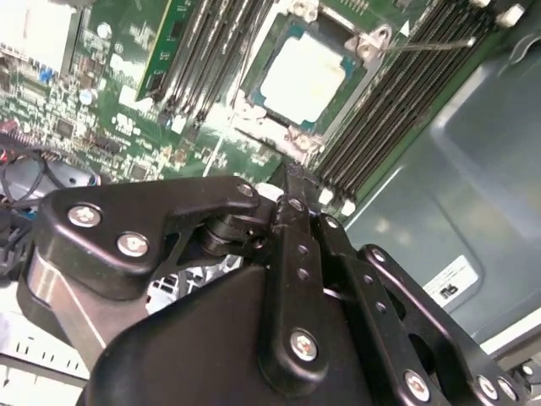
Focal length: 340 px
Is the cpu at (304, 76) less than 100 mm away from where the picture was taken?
no
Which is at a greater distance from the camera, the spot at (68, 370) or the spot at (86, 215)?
the spot at (68, 370)
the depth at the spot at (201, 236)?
108 mm
